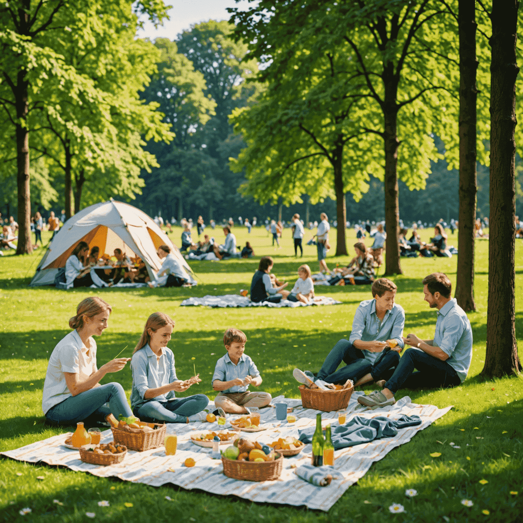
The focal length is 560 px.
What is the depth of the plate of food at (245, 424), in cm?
574.6
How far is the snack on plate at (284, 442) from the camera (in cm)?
489.8
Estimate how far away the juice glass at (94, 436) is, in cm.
510.2
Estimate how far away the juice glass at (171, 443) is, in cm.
493.0
